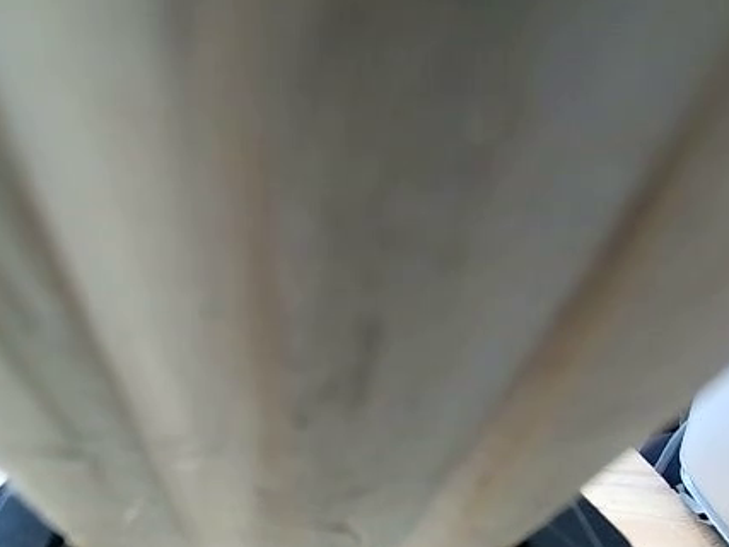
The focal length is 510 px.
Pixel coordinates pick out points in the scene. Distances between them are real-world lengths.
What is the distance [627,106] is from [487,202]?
1.5 centimetres

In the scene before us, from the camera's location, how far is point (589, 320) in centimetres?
5.3

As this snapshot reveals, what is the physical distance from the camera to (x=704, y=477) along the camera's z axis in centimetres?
21.3

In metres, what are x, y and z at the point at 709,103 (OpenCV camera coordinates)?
(0.031, -0.015, 0.053)

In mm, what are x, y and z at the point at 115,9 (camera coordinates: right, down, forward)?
(-22, -24, 48)

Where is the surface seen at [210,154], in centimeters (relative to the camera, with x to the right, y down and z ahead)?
(-1.4, -1.1, 4.7)

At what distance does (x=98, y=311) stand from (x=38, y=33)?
0.084ft

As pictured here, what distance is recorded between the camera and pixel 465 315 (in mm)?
51

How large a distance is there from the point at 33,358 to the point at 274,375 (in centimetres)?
2.5

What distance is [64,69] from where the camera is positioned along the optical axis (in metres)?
0.047

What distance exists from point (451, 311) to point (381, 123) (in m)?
0.018

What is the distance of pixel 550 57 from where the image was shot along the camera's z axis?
0.165 feet

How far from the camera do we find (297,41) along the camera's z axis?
1.84 inches

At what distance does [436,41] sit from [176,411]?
0.138ft

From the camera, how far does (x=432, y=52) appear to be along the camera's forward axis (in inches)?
1.90

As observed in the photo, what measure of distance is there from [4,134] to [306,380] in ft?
0.121

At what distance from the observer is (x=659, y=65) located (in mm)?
52

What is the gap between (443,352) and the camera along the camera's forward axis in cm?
5.1
